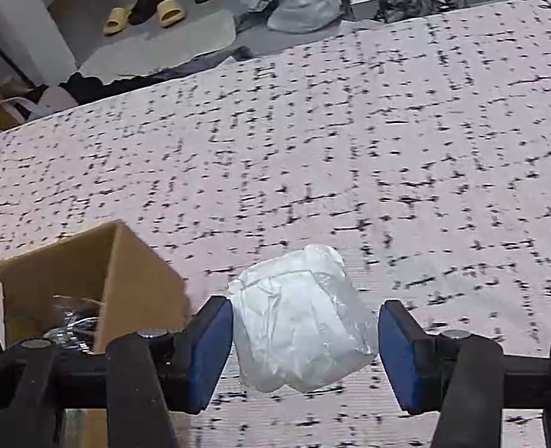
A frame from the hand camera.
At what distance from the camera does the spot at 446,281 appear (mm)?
357 millimetres
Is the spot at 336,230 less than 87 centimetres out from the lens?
Yes
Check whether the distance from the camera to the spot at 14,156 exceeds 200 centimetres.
No
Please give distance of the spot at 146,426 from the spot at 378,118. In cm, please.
46.0 centimetres
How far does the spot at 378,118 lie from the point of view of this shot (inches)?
19.5 inches
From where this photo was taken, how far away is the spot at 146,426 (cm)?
6.8 centimetres
